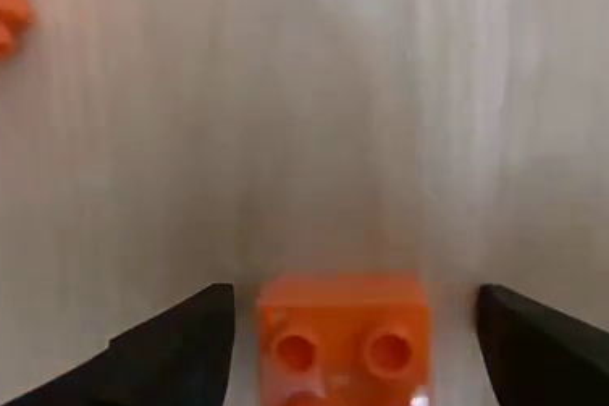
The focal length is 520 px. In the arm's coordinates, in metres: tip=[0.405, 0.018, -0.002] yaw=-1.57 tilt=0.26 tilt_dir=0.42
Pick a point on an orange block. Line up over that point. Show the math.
Orange block: at (341, 324)
Spot straight below the gripper: (363, 300)
Offset right in the picture ≈ -0.004 m
Offset up in the picture ≈ 0.002 m
Picture right, in the arm's axes = (cos(yaw), sin(yaw)) = (cos(-1.57), sin(-1.57)) = (0.001, -1.000)
Picture up, in the arm's axes = (-sin(yaw), cos(yaw)) = (1.000, 0.001)
Move = offset right * picture right + offset up * picture up = -0.004 * (0.001, -1.000) + 0.002 * (1.000, 0.001) = (0.002, 0.004) m
Target = tip + move = (0.405, 0.018) + (0.002, 0.004) = (0.407, 0.022) m
Distance to move = sqrt(0.002^2 + 0.004^2) = 0.004 m
Already lined up (within 0.02 m)? 0.004 < 0.02, so yes
